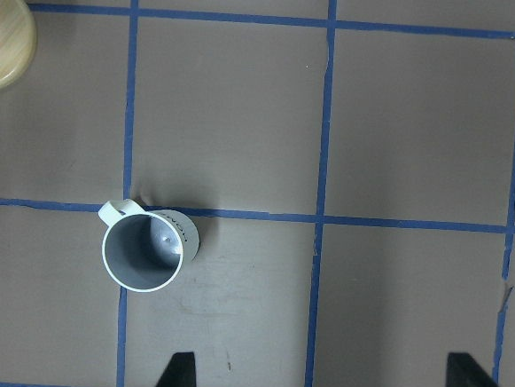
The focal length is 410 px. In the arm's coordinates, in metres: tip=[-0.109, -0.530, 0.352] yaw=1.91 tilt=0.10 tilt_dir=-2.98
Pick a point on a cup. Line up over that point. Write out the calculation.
Cup: pixel (148, 246)
Where the gripper would land: (293, 255)
Gap right in the image ≈ -0.184 m
Gap up in the image ≈ 0.015 m
Image right, in the arm's axes = (cos(yaw), sin(yaw)) = (cos(1.91), sin(1.91)) = (-0.333, 0.943)
Image up, in the arm's axes = (-sin(yaw), cos(yaw)) = (-0.943, -0.333)
Move = gap right * image right + gap up * image up = -0.184 * (-0.333, 0.943) + 0.015 * (-0.943, -0.333) = (0.047, -0.179) m
New position = tip + move = (-0.109, -0.530) + (0.047, -0.179) = (-0.062, -0.709) m
Distance to move = sqrt(0.047^2 + (-0.179)^2) = 0.185 m
Already lined up (within 0.02 m)? 0.185 >= 0.02, so no
